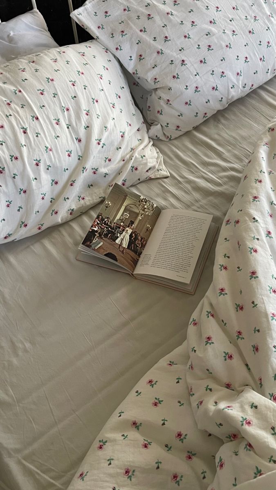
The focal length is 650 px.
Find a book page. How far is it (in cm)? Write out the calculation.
Position in the image: (175, 244)
Edge pixels: (154, 275), (196, 213)
Size in the image = sqrt((196 - 154)**2 + (275 - 213)**2) = 75 px
Real size ~ 17.4 cm
Depth = focal length * real size / size in the image = 650 * 17.4 / 75 = 150.8 cm
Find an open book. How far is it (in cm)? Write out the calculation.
Position in the image: (149, 240)
Edge pixels: (90, 227), (207, 254)
Size in the image = sqrt((207 - 90)**2 + (254 - 227)**2) = 120 px
Real size ~ 28.1 cm
Depth = focal length * real size / size in the image = 650 * 28.1 / 120 = 152.2 cm
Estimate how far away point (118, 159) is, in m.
1.633
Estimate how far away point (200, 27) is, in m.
1.745
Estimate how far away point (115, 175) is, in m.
1.635
